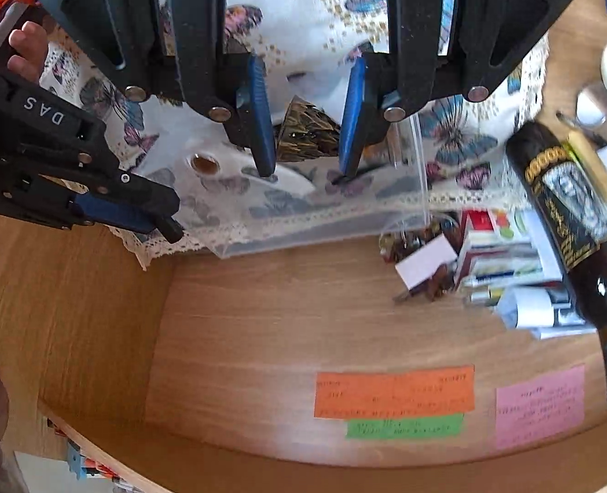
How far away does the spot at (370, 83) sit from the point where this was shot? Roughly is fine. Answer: around 0.07 m
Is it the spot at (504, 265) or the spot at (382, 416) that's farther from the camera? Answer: the spot at (382, 416)
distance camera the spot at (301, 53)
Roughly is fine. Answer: around 0.19 m
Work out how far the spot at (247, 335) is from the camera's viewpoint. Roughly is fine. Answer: around 0.41 m
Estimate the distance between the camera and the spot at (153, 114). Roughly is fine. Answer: around 0.25 m
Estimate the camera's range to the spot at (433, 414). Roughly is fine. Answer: around 0.27 m
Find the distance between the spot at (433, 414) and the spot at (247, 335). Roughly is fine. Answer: around 0.29 m
